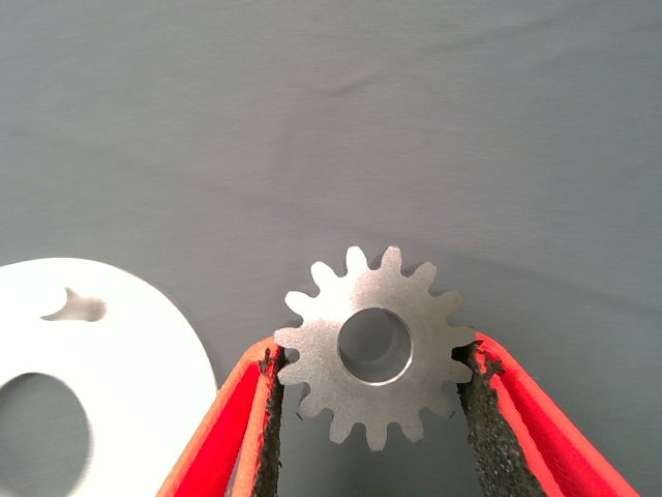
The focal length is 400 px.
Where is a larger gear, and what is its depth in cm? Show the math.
Location: (375, 404)
Edge pixels: (374, 269), (374, 449)
Span in the image = 449 − 269 = 180 px
Real span ≈ 3.5 cm
Distance from the camera = focal length × real span ÷ span in the image = 400 × 3.5 ÷ 180 = 7.8 cm
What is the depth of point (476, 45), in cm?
17.7
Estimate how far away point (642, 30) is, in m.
0.176
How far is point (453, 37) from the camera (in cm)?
17.8
